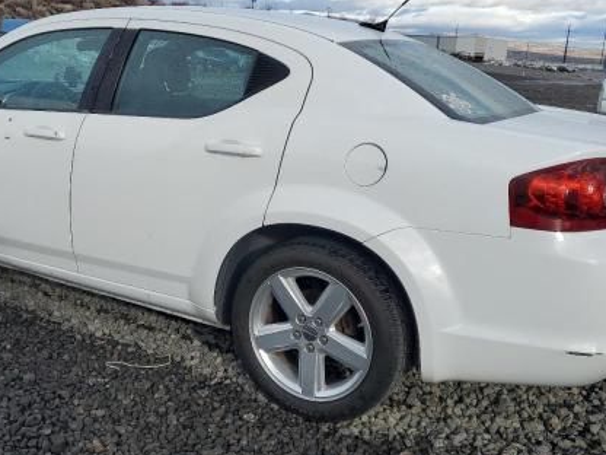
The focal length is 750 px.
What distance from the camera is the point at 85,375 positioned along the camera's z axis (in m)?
3.31

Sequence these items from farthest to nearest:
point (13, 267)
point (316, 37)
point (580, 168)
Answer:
point (13, 267)
point (316, 37)
point (580, 168)

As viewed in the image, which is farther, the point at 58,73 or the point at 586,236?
the point at 58,73

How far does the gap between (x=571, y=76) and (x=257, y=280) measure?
45956 millimetres

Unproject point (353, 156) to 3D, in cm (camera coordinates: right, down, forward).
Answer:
(19, -26, 284)

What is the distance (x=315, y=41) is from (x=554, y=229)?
1237 mm

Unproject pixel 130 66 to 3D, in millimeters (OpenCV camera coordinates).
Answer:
(-802, -749, 3440)

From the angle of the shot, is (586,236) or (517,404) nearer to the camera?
(586,236)

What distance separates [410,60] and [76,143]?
1550 mm

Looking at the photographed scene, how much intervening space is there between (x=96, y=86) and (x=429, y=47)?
168 cm

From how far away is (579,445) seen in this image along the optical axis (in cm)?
305

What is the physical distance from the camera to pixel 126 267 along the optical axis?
3.41 metres

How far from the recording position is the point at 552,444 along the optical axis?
3.05m

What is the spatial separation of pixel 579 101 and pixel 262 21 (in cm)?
1981

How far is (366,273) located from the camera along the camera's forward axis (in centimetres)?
284

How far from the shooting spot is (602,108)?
5.14 meters

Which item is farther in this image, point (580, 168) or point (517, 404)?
point (517, 404)

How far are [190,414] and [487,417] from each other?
124 centimetres

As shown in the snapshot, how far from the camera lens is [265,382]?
3155 millimetres

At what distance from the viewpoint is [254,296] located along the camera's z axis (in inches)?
122

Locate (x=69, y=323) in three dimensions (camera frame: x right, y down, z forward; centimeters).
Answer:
(-122, 50, 383)

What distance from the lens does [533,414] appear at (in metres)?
3.28

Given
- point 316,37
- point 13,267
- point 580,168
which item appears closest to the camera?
point 580,168
